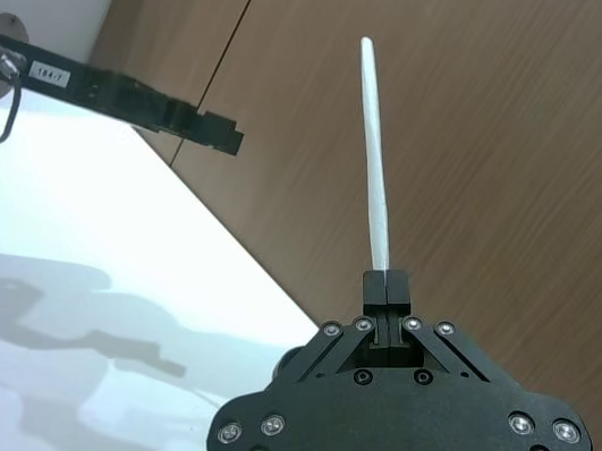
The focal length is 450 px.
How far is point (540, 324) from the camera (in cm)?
43.6
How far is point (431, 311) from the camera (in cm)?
49.5
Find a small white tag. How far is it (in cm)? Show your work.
Pixel: (54, 74)
Edges: (30, 68), (68, 80)
Size in pixels = √((68 - 30)² + (80 - 68)²) = 40 px
Actual size ≈ 2.2 cm
Depth = focal length · actual size / size in pixels = 450 · 2.2 / 40 = 24.8 cm
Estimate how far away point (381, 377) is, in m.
0.111
